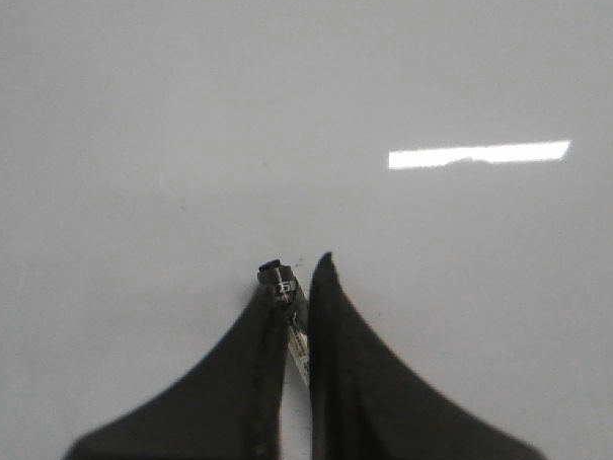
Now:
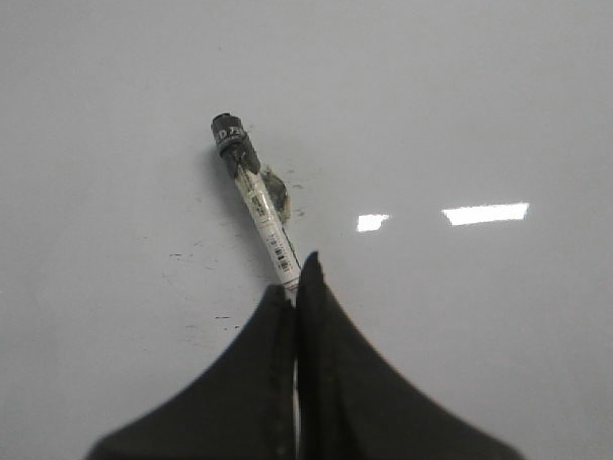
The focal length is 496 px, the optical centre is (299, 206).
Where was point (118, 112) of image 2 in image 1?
[152, 235]
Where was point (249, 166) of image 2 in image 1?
[301, 328]
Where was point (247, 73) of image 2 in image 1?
[301, 194]
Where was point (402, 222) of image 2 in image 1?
[476, 379]
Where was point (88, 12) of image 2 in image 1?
[115, 113]
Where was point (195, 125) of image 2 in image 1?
[239, 252]
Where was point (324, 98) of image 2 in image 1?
[391, 229]
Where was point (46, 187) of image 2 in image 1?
[76, 316]
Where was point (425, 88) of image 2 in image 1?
[514, 223]
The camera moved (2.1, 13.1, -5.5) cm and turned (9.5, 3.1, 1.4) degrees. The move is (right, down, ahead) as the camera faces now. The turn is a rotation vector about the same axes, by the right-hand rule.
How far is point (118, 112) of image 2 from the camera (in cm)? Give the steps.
In image 1: (152, 235)
Lens distortion: small
Without the rotation = (152, 235) rotated by (-9.5, -3.1, -1.4) degrees = (120, 325)
Shift in y = 325 − 112 = 213 px
Pixels from centre = 325 − 206 = 119 px
Depth = (focal length × move down − pixels from centre × move ahead) / shift = (496 × 13.1 − 119 × (-5.5)) / 213 = (6497.6 − (-654.5)) / 213 = 7152.1 / 213 = 33.6 cm
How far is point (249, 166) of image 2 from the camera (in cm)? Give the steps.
In image 1: (301, 328)
Lens distortion: small
Without the rotation = (301, 328) rotated by (-9.5, -3.1, -1.4) degrees = (278, 420)
Shift in y = 420 − 166 = 254 px
Pixels from centre = 420 − 206 = 214 px
Depth = (focal length × move down − pixels from centre × move ahead) / shift = (496 × 13.1 − 214 × (-5.5)) / 254 = (6497.6 − (-1177)) / 254 = 7674.6 / 254 = 30.2 cm
